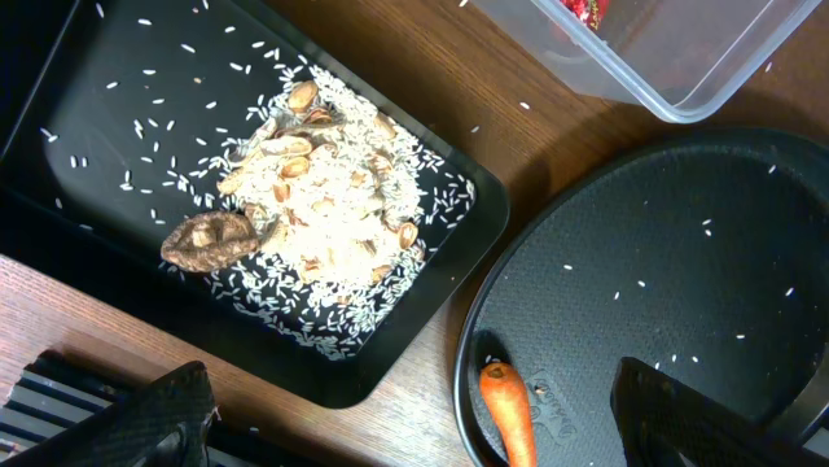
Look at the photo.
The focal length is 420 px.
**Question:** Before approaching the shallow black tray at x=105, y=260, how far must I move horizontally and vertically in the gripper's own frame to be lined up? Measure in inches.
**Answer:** The alignment correction needed for the shallow black tray at x=105, y=260 in the gripper's own frame is 7.5in left and 2.2in down.

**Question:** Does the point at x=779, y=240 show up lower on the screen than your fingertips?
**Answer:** No.

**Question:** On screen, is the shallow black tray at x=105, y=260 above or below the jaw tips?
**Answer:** In the image, the shallow black tray at x=105, y=260 is above the jaw tips.

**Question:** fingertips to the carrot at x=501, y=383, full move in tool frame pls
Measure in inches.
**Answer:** Using the gripper's own axes, the move from the fingertips to the carrot at x=501, y=383 is 2.6in right, 6.6in down and 6.5in forward.

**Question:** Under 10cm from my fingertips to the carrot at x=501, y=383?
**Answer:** No.

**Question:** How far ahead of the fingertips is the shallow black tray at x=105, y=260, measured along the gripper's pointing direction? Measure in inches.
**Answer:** Still 6.0in.

